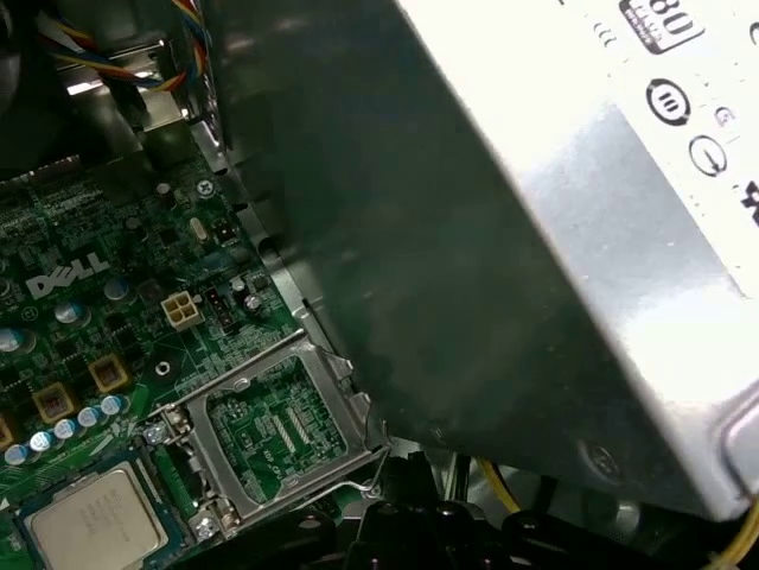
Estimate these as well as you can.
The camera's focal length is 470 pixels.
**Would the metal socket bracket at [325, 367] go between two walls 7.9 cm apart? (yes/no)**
yes

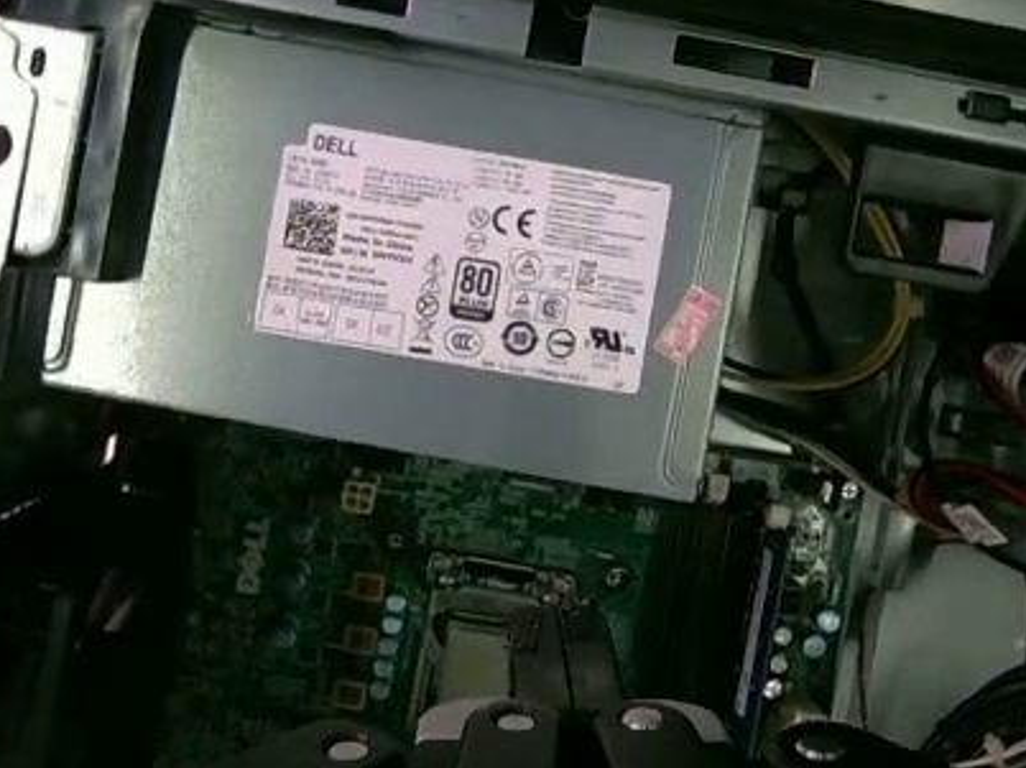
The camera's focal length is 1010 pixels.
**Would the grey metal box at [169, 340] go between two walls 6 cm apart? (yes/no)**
no

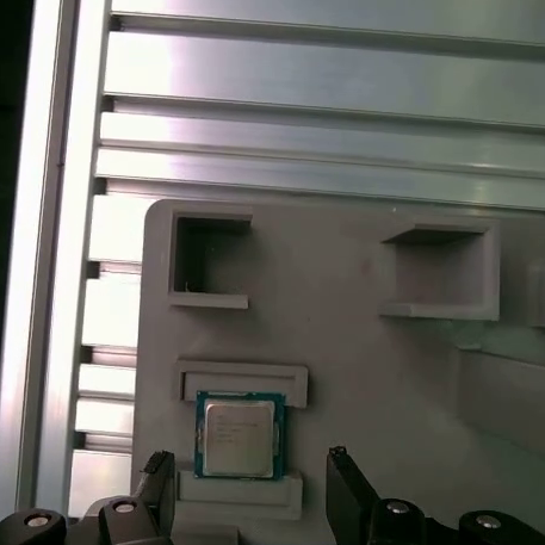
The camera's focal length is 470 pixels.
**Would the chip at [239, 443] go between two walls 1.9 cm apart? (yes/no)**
no

